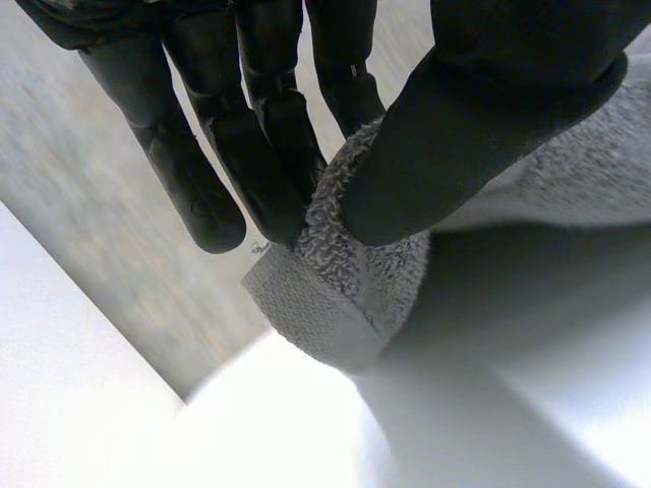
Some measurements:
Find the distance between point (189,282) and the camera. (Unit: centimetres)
It's about 58.7 centimetres away.
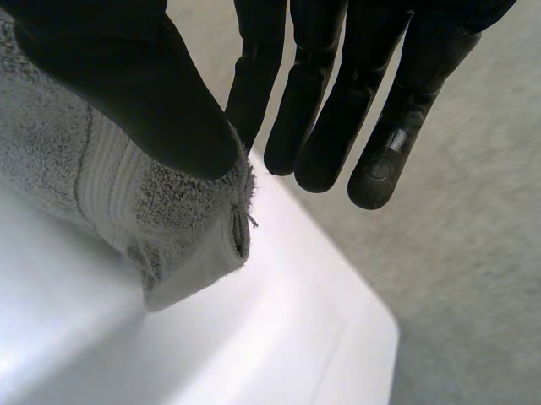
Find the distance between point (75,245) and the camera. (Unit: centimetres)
It's about 35.1 centimetres away.
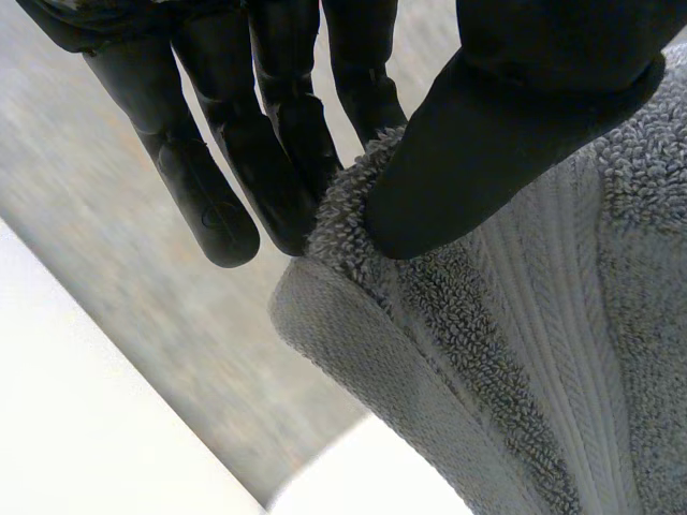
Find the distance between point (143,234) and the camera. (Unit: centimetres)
It's about 66.1 centimetres away.
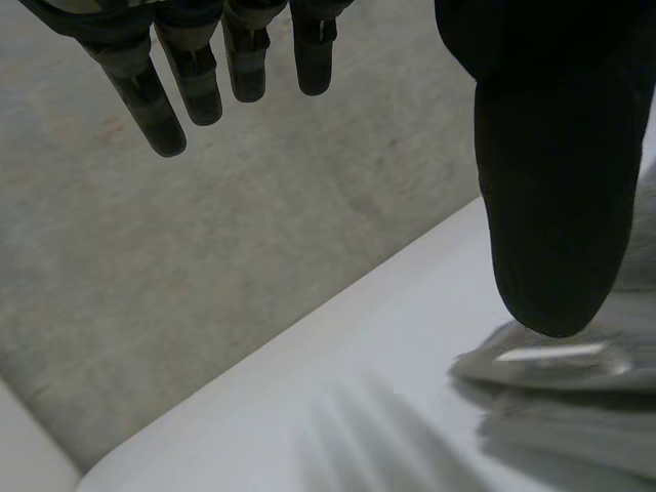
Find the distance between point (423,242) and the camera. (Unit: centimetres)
It's about 66.9 centimetres away.
